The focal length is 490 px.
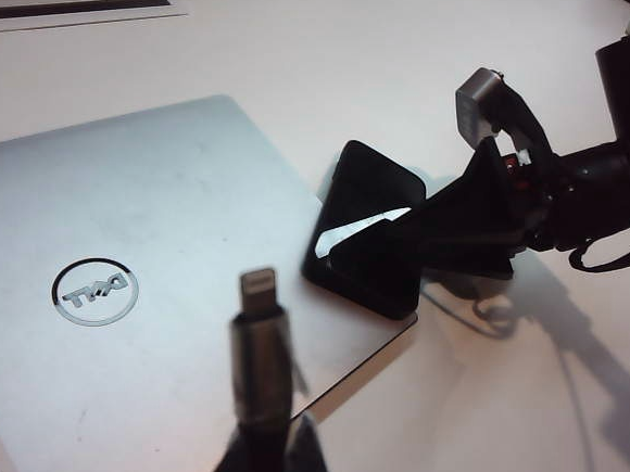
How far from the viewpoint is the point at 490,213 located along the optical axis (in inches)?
11.72

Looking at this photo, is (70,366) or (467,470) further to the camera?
(467,470)

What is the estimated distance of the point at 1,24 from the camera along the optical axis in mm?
378

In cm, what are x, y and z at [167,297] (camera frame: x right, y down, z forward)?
(-8.1, 3.4, 27.2)

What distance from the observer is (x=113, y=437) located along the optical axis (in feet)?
0.73

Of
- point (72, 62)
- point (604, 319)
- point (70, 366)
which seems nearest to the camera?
point (70, 366)

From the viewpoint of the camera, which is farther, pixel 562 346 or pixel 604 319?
pixel 604 319

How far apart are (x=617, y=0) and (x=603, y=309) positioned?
37.64 inches

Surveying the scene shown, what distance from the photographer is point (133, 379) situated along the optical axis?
0.793ft

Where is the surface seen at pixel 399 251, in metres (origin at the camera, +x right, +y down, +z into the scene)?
(0.058, 0.010, 0.337)

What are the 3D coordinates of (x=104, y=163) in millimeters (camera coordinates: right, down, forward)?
(-130, -45, 311)

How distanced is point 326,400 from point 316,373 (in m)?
0.02

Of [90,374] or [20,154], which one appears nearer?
[90,374]

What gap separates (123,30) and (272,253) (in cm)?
25.3

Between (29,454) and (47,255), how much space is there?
0.10m

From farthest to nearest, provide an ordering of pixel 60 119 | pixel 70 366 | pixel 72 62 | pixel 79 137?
pixel 72 62
pixel 60 119
pixel 79 137
pixel 70 366

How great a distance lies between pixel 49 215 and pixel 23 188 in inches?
0.92

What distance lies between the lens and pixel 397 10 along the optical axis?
25.16 inches

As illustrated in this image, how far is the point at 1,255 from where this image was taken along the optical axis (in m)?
0.26

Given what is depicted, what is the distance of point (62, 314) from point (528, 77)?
63.2cm

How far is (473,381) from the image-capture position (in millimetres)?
334

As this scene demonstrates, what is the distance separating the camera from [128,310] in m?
0.26

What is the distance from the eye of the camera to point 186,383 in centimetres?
24.9
